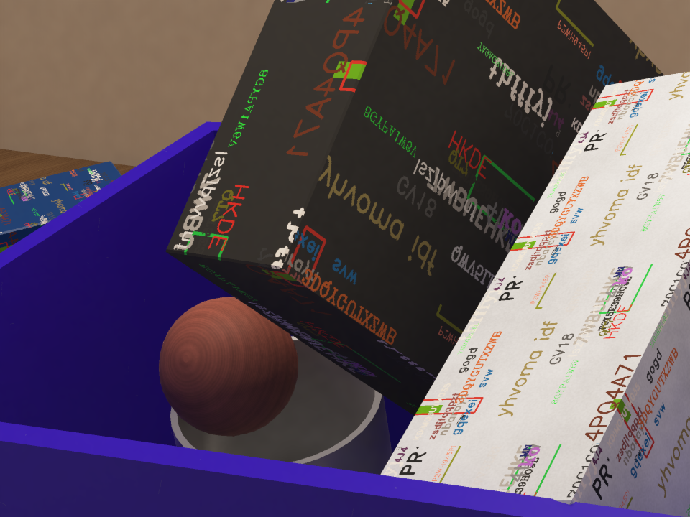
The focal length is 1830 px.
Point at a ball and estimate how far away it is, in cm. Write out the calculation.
Pixel: (227, 368)
Endpoints: (168, 332), (283, 408)
Span in pixels = √((283 − 168)² + (408 − 332)²) = 138 px
Real span ≈ 5.8 cm
Distance from the camera = focal length × real span ÷ span in pixels = 1830 × 5.8 ÷ 138 = 76.9 cm
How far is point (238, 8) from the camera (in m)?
4.095
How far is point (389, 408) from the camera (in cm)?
89.2
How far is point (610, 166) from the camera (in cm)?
63.5
